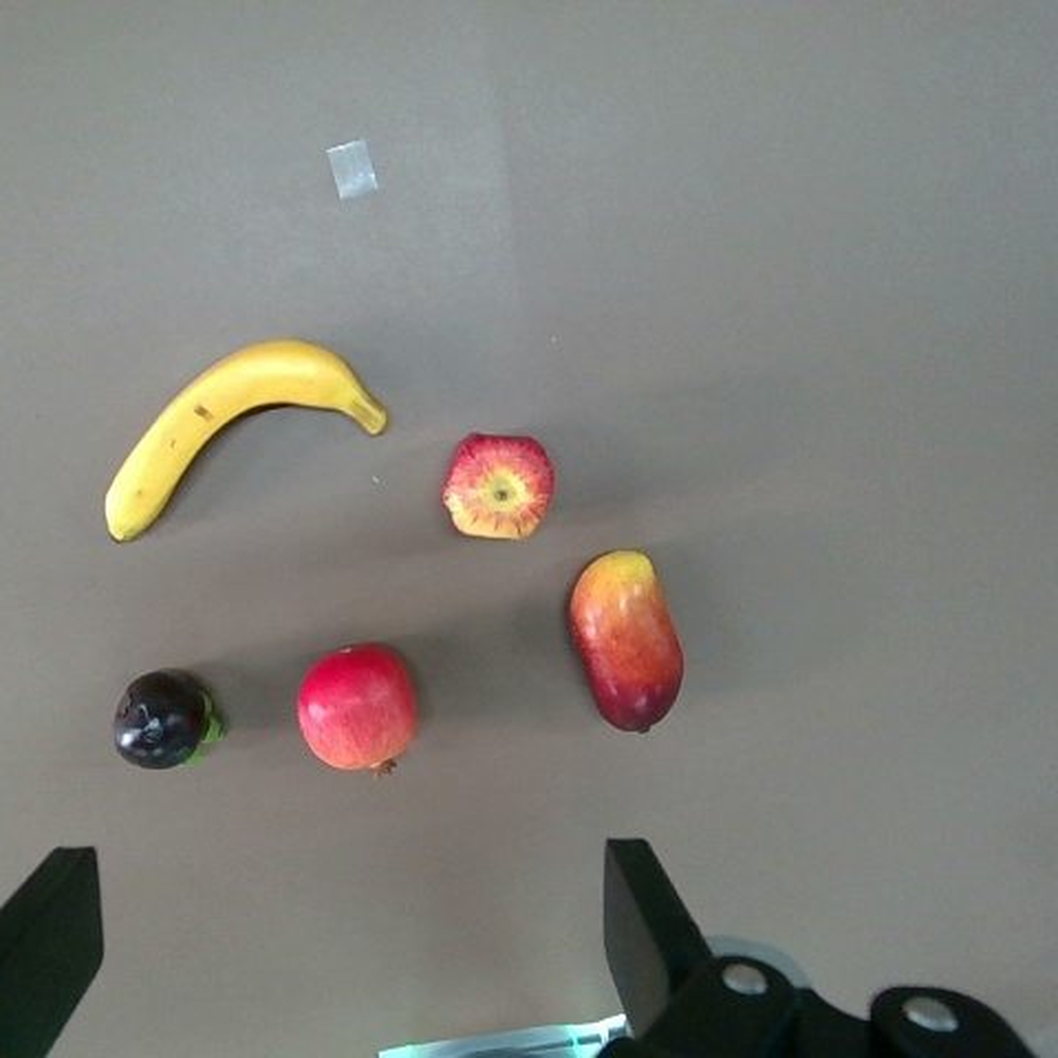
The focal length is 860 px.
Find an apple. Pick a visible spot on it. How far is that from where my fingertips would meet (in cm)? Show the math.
Where the fingertips would meet: at (358, 861), depth ≈ 16.4 cm
Apple: at (497, 486), depth ≈ 50.2 cm
Forward = object depth - fingertip depth = 50.2 - 16.4 = 33.8 cm
Right of the fingertips ≈ 6.0 cm
Down from the fingertips ≈ -9.3 cm
Distance = √(forward² + right² + down²) = √(33.8² + 6.0² + (-9.3)²) = 35.6 cm
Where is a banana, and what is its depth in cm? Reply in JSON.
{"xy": [212, 397], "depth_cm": 50.9}
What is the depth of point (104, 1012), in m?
0.66
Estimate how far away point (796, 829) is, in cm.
63.0
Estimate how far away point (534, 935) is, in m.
0.65
